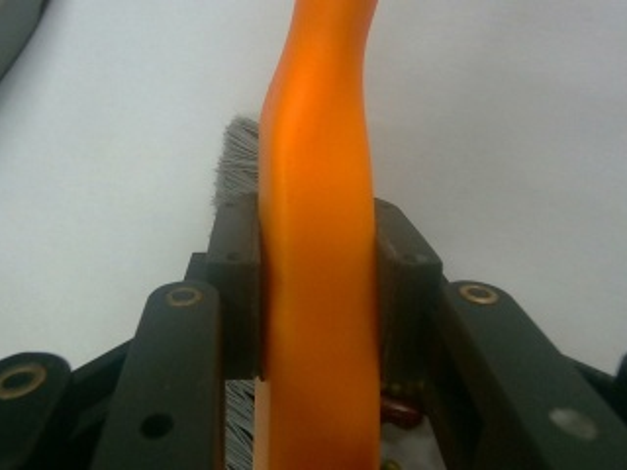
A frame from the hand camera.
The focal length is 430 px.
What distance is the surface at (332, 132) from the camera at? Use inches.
Roughly 3.2 inches.

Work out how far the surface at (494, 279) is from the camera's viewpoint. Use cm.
Roughly 11.9 centimeters.

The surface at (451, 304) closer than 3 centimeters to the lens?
No.

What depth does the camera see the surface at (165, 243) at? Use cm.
Roughly 14.9 centimeters.

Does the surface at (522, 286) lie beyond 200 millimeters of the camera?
No.

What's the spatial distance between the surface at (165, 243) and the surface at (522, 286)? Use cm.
Roughly 11.3 centimeters.

